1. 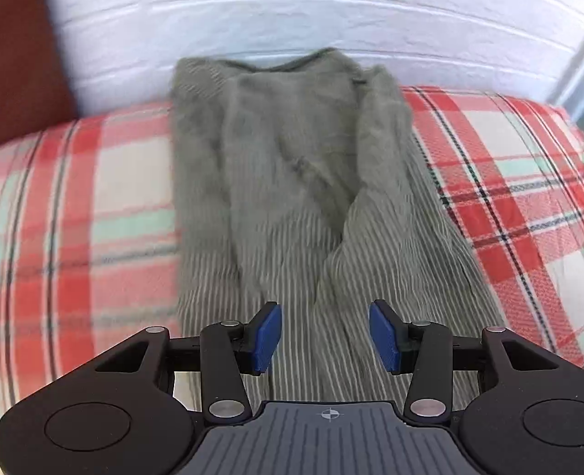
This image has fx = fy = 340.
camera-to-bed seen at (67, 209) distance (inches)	10.4
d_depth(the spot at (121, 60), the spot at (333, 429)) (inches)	9.3
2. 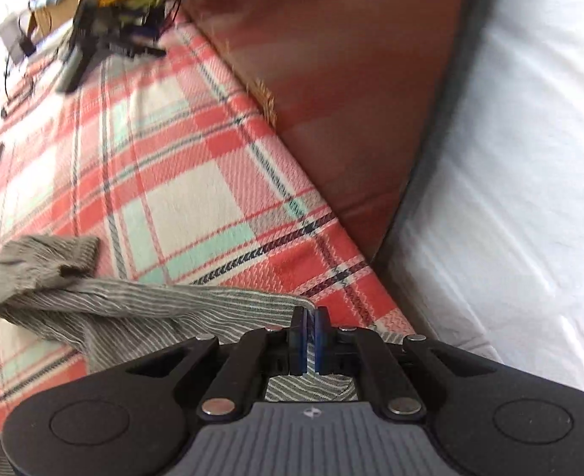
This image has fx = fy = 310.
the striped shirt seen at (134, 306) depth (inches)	7.8
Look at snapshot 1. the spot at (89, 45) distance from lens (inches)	10.3
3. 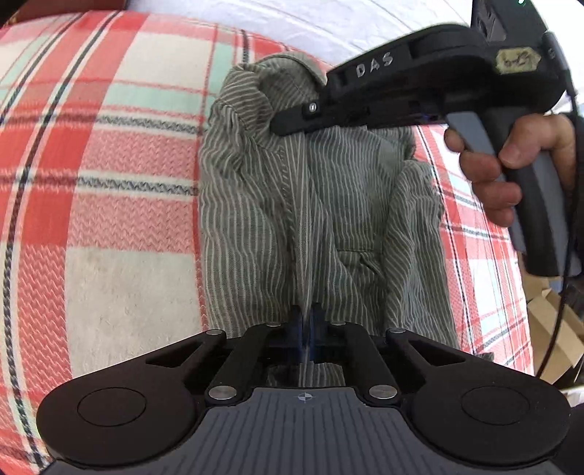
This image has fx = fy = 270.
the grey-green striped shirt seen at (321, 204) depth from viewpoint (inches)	7.4
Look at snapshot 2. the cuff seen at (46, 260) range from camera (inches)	8.3
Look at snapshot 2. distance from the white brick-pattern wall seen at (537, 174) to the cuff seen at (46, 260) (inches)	12.9
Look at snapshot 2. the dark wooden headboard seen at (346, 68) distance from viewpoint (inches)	5.8
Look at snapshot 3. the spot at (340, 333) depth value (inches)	4.0
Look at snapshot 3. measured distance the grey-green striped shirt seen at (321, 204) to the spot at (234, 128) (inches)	3.1
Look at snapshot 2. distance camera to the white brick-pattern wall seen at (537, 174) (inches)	3.7
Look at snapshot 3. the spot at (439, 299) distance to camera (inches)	8.2
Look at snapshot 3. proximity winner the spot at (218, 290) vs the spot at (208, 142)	spot at (218, 290)
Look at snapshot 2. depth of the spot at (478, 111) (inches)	4.2
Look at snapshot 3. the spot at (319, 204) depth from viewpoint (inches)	7.1
